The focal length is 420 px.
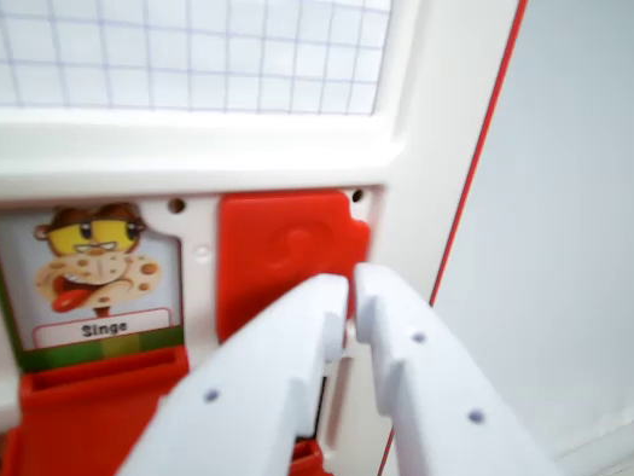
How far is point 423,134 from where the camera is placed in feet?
0.230

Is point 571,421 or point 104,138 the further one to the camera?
point 571,421

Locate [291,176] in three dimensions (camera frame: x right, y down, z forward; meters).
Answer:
(-0.004, -0.010, 0.064)

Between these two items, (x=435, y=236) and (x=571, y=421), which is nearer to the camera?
(x=435, y=236)

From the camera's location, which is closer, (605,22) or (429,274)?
(429,274)

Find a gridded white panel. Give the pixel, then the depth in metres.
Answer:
(146, 34), 0.051 metres

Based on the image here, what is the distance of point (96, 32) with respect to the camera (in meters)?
0.049

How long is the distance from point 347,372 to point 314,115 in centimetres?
5.8

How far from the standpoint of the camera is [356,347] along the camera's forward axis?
0.090 metres

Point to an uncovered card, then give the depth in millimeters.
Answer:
(97, 276), 68 millimeters

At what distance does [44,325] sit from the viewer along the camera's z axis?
6.8cm

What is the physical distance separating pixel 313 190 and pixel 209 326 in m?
0.031

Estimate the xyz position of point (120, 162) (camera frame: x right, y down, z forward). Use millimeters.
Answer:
(-26, -10, 55)

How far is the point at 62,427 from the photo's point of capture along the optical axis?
2.48 inches

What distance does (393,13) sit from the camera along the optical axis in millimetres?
62

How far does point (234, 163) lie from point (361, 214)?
2.7cm

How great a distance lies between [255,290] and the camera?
73 mm

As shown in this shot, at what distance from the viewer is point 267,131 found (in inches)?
2.45
